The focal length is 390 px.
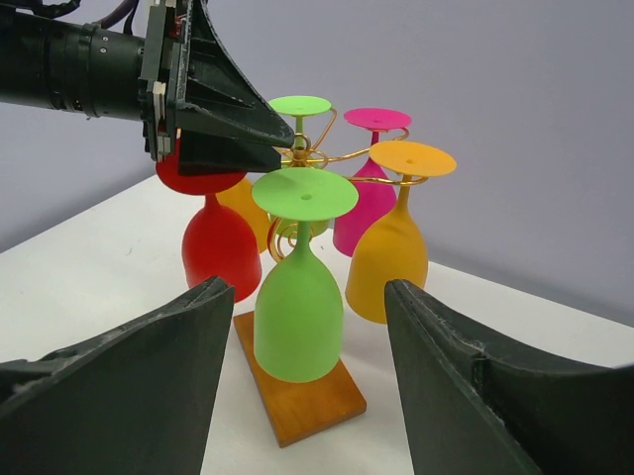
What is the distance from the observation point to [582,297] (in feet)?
2.282

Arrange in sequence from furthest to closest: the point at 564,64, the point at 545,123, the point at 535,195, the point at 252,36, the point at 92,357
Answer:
the point at 252,36 > the point at 535,195 > the point at 545,123 > the point at 564,64 > the point at 92,357

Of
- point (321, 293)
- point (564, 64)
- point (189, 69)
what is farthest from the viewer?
point (564, 64)

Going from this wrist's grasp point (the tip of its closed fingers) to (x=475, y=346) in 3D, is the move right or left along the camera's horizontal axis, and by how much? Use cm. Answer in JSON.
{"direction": "right", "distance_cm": 3.5}

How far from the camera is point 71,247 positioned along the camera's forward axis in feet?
2.497

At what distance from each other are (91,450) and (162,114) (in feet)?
0.704

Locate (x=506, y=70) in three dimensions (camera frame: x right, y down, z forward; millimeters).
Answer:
(284, -242, 569)

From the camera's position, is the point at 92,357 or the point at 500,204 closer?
the point at 92,357

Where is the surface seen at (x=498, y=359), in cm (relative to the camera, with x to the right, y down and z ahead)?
(3.3, 2.3, 7.0)

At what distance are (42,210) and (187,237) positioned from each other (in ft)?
2.169

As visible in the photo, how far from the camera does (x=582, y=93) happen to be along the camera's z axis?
539 millimetres

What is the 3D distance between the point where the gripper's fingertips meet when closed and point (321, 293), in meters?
0.169

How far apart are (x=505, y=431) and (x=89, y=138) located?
0.998m

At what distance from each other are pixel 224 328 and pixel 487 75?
0.602 metres

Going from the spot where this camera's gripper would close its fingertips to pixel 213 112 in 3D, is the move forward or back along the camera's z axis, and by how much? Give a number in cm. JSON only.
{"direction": "forward", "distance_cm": 9.7}

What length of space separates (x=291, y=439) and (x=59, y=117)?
77.0 cm

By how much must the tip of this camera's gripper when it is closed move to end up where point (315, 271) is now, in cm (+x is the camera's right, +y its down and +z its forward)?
(0.3, 1.1, 16.4)

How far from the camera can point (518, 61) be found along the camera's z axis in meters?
0.555

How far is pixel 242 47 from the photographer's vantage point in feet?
2.534

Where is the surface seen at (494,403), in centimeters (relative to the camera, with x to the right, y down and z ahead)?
(2.9, 2.7, 6.1)

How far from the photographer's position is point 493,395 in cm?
6.2

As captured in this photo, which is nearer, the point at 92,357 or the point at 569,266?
the point at 92,357

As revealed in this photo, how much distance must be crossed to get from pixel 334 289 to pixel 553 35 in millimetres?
479

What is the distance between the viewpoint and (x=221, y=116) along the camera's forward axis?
24.6 centimetres

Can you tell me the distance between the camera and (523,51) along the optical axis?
54.6 centimetres

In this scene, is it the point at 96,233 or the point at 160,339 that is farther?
the point at 96,233

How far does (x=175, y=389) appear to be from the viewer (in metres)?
0.089
